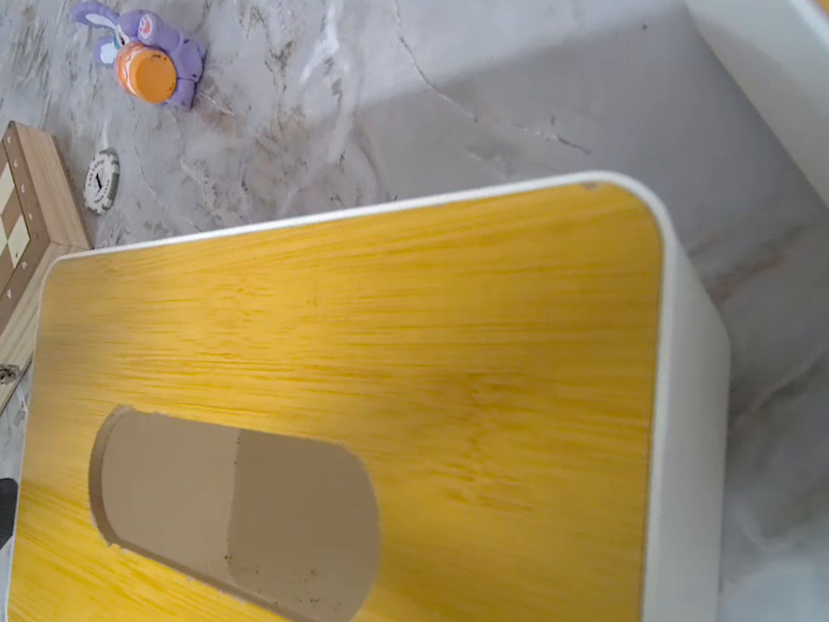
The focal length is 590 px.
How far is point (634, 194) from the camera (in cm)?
8.7
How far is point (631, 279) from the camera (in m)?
0.09
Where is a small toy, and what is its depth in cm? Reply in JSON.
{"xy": [146, 56], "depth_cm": 30.6}
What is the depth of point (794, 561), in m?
0.15
